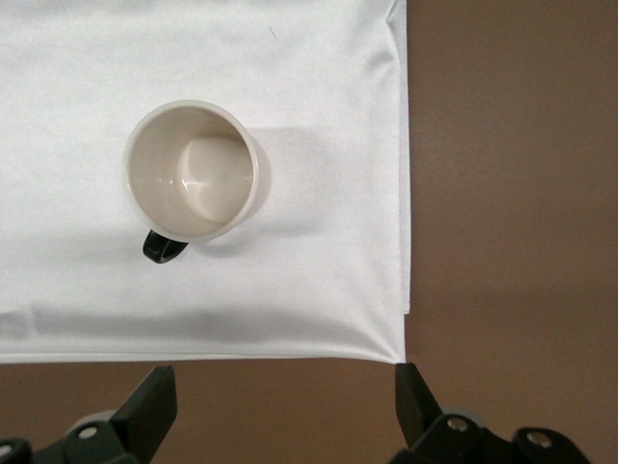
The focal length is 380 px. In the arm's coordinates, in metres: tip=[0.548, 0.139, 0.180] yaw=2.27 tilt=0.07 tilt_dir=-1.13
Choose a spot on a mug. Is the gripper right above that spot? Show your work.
Mug: pixel (191, 164)
Where the gripper would land: (309, 281)
Gap right in the picture: about -0.106 m
Gap up in the picture: about 0.104 m
Picture right, in the arm's axes = (cos(yaw), sin(yaw)) = (cos(2.27), sin(2.27)) = (-0.644, 0.765)
Picture up, in the arm's axes = (-sin(yaw), cos(yaw)) = (-0.765, -0.644)
Move = gap right * picture right + gap up * picture up = -0.106 * (-0.644, 0.765) + 0.104 * (-0.765, -0.644) = (-0.011, -0.148) m
Goal = tip + move = (0.548, 0.139) + (-0.011, -0.148) = (0.537, -0.009) m
Distance to move = sqrt((-0.011)^2 + (-0.148)^2) = 0.148 m
Lined up (within 0.02 m)? 0.148 >= 0.02, so no
